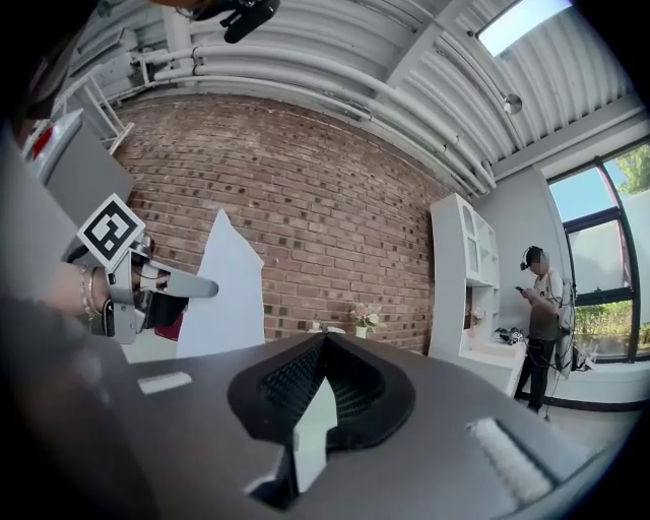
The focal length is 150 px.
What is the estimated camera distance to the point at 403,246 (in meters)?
1.039

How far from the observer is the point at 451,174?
1349 mm

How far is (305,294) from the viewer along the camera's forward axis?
768 millimetres

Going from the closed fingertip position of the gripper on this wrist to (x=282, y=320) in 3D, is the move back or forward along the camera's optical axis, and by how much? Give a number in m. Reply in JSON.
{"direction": "forward", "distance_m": 0.603}

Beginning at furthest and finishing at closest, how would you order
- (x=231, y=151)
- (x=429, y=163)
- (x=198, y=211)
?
(x=429, y=163), (x=231, y=151), (x=198, y=211)

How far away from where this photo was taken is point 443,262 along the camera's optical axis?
3.172ft

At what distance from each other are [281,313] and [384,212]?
921mm

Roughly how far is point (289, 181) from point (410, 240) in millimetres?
942

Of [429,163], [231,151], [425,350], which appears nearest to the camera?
[231,151]

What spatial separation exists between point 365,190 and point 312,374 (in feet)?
3.634

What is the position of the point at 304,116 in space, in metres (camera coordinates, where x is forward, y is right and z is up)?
(0.967, -0.190, 1.143)

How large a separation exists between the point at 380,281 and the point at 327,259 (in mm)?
371

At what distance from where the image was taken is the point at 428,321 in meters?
1.019

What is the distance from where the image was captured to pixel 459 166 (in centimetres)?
119.4

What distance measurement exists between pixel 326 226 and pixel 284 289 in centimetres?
41.6

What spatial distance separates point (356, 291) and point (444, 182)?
1.763m

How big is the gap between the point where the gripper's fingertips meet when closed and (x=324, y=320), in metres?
0.725

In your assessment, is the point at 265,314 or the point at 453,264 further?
the point at 453,264

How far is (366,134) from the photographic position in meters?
1.150

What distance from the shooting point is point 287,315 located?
2.370ft

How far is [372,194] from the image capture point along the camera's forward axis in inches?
40.22

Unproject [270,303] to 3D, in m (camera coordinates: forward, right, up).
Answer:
(0.706, -0.279, -0.221)

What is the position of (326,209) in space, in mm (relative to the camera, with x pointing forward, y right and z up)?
(885, -7, 287)

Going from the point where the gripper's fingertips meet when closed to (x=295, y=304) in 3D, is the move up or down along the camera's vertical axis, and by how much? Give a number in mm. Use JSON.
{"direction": "down", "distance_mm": 179}

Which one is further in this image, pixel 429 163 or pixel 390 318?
pixel 429 163

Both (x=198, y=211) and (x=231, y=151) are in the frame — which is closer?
(x=198, y=211)

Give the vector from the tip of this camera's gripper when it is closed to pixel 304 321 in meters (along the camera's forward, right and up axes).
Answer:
(0.636, -0.113, -0.271)
